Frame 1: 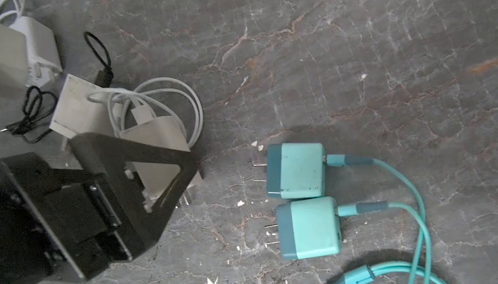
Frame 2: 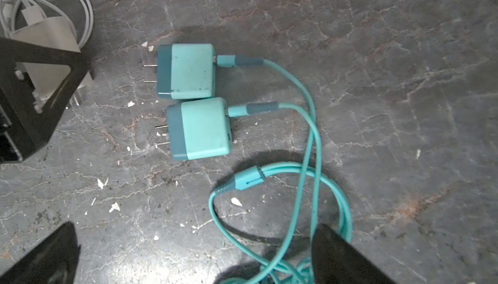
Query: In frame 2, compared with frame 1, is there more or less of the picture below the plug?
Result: More
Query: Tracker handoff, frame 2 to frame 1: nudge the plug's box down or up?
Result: Down
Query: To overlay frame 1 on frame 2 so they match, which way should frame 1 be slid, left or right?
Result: Left
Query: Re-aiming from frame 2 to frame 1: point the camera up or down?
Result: Up
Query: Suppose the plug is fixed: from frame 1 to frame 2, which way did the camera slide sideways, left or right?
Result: Right
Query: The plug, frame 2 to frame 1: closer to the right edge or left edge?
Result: Right edge
